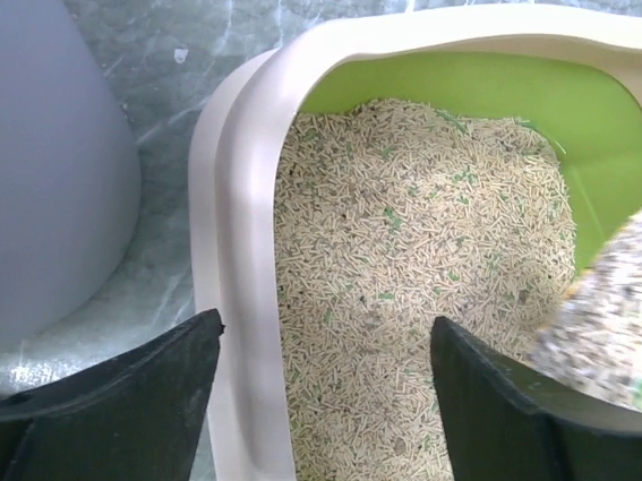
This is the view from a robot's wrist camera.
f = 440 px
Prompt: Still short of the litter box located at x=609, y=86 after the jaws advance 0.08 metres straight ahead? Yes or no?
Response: Yes

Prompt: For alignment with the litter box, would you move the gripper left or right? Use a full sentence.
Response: Aligning the TCP with the litter box requires a shift to the right.

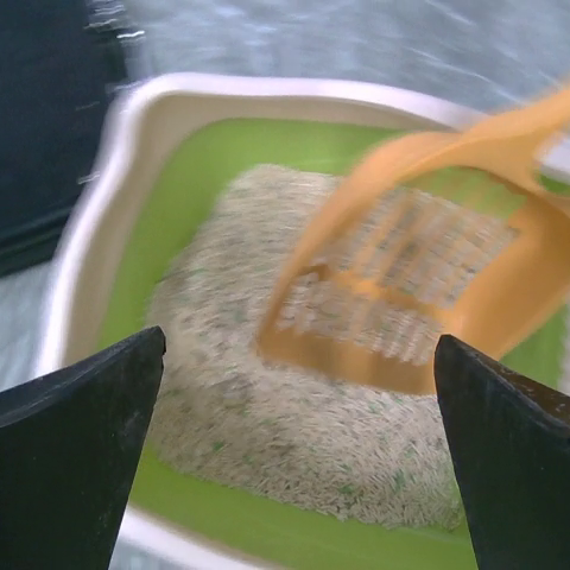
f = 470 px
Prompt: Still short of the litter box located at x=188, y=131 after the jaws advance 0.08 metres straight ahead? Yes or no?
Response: Yes

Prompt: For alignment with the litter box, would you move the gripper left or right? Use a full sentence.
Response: Aligning the TCP with the litter box requires a shift to the left.

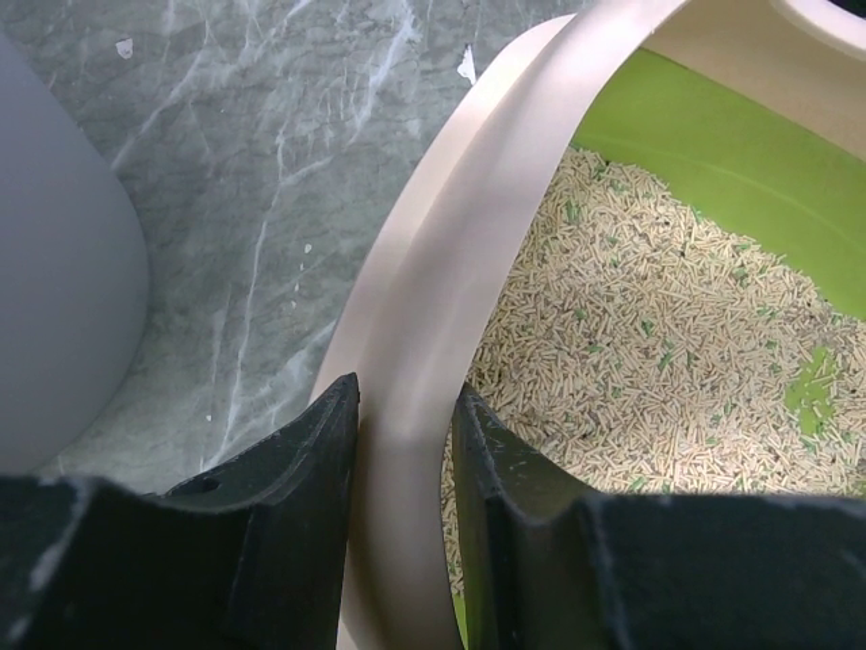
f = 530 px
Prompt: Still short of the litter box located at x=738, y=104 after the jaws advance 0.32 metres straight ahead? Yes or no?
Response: No

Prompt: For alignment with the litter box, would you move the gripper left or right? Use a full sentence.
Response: Aligning the TCP with the litter box requires a shift to the right.

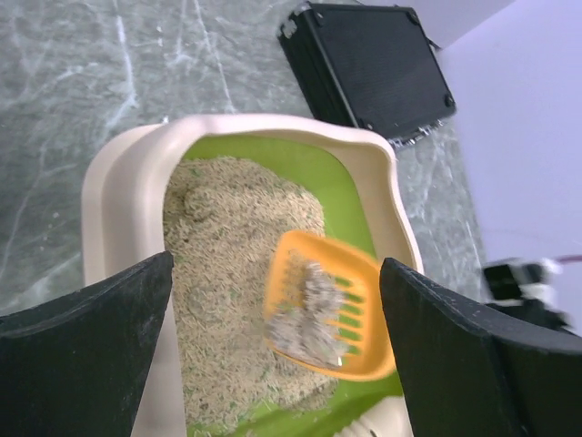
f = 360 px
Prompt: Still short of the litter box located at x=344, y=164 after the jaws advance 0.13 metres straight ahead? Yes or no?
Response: Yes

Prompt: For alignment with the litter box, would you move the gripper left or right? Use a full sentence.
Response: Aligning the TCP with the litter box requires a shift to the right.

